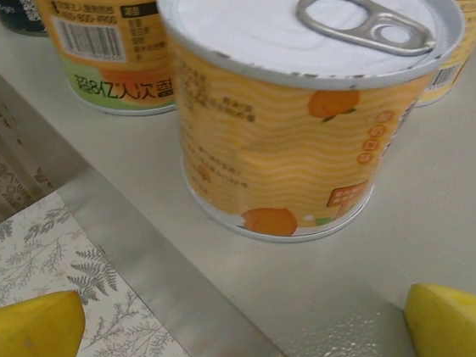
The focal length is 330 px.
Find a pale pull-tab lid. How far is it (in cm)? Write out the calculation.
Pixel: (366, 35)
Edge pixels: (298, 2), (435, 43)
Size in the image = √((435 − 298)² + (43 − 2)²) = 143 px
Actual size ≈ 3.3 cm
Distance from the camera = focal length × actual size / size in the image = 330 × 3.3 / 143 = 7.6 cm
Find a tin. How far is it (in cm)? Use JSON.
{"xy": [103, 24], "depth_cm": 11.5}
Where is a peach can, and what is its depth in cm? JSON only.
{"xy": [294, 103], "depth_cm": 6.7}
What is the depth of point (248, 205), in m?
0.10
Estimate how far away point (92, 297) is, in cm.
44.2
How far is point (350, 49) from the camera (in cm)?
7.1
